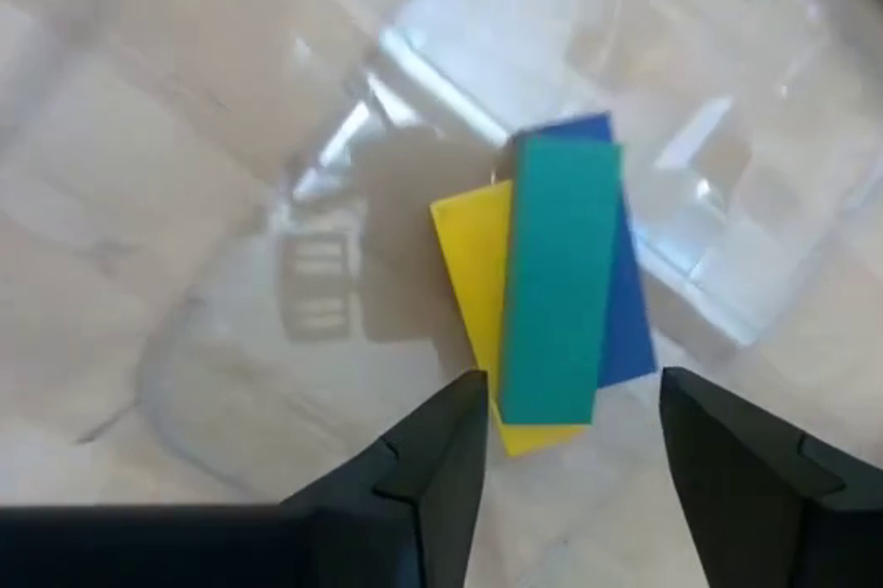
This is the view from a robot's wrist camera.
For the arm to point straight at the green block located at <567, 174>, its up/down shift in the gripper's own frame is 1.4 inches up.
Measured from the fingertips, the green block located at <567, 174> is 2.3 inches away.
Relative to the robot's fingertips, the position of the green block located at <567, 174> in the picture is higher.
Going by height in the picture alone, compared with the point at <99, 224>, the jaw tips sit lower.
